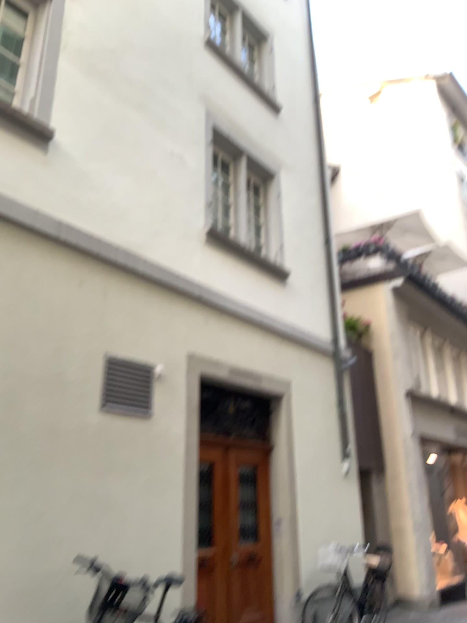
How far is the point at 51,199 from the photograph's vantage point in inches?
179

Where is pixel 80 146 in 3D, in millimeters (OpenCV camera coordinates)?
(-1454, -1544, 4957)

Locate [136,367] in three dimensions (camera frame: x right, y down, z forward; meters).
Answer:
(-0.91, 0.54, 4.89)

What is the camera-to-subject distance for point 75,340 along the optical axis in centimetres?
442

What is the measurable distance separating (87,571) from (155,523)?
2.70 feet

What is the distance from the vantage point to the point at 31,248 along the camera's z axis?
14.0 ft

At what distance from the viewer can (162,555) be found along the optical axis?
4656mm

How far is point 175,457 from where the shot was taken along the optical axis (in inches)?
197

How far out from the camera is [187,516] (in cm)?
497

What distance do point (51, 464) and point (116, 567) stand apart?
1023 mm

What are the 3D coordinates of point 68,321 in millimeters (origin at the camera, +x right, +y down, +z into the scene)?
(-1393, 96, 4402)

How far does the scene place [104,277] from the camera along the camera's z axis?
483 cm

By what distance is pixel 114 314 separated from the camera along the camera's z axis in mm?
4824

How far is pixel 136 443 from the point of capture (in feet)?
15.3
